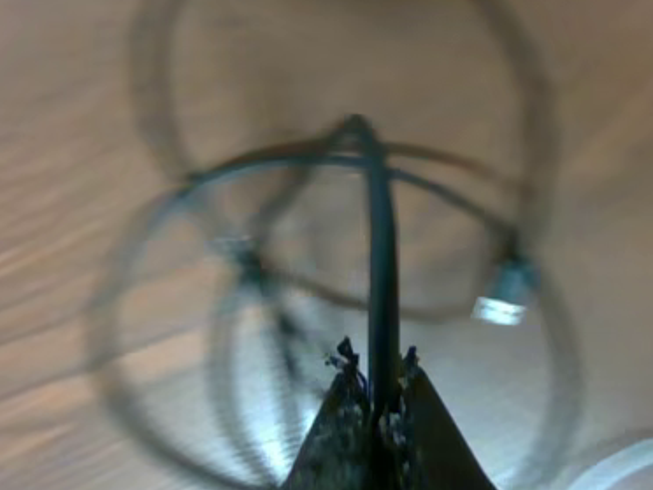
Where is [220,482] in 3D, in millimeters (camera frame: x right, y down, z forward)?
(-50, 113, 282)

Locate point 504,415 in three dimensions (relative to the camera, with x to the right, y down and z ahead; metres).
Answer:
(0.084, 0.080, 0.266)

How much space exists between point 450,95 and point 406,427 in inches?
8.00

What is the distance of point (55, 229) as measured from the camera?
273 mm

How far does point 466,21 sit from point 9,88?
0.687 ft

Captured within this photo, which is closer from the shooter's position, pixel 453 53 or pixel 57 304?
pixel 453 53

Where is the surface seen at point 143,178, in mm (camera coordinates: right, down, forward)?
(-84, -31, 266)

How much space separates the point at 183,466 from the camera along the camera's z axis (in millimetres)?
283

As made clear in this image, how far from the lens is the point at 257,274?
0.268m

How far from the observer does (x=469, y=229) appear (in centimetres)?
25.6

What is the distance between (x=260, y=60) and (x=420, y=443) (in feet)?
0.719

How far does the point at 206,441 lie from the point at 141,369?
0.151 ft

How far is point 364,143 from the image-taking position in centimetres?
25.6

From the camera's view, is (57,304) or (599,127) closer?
(599,127)

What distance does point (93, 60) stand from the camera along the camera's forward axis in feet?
0.857

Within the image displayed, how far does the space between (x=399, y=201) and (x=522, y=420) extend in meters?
0.118

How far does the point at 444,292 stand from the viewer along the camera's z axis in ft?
0.856

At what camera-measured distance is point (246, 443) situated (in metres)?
0.279

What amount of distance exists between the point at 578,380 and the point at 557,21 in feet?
0.538

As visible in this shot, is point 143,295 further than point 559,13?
Yes

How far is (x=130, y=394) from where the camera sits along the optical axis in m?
0.280
